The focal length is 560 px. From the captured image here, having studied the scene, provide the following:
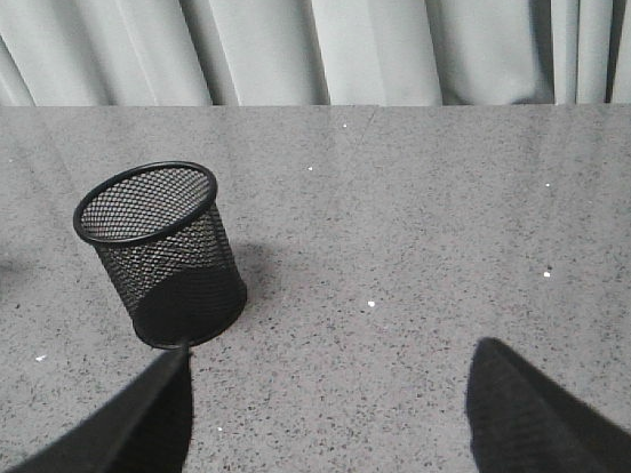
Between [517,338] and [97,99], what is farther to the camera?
[97,99]

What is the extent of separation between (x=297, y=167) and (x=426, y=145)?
12.9 centimetres

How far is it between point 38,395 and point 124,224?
0.399 feet

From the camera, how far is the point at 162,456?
9.3 centimetres

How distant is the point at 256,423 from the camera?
32.4 cm

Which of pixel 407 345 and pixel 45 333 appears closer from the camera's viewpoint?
pixel 407 345

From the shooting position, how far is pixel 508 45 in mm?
592

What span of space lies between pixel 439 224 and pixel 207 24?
393 millimetres

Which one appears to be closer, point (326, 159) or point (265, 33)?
point (326, 159)

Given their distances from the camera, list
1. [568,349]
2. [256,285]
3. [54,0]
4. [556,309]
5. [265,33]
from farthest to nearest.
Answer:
[54,0], [265,33], [256,285], [556,309], [568,349]

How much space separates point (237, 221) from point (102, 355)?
0.161m

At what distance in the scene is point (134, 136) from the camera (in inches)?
26.21

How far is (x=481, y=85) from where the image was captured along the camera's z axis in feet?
2.065

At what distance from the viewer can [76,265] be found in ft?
1.566

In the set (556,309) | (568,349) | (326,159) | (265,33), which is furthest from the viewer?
(265,33)

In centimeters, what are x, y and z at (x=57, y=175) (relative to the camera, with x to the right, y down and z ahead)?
(-27.7, -6.6, 61.6)

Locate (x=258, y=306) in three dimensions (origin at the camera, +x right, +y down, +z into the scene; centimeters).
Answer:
(-4.1, 5.0, 40.3)

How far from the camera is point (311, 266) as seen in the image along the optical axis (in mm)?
428

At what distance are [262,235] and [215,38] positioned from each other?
1.033 ft

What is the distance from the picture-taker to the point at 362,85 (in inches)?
24.84

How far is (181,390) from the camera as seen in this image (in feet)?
0.331

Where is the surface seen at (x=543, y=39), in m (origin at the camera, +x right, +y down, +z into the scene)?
(0.239, -0.206, 0.582)

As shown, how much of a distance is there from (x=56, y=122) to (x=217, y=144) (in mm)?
257
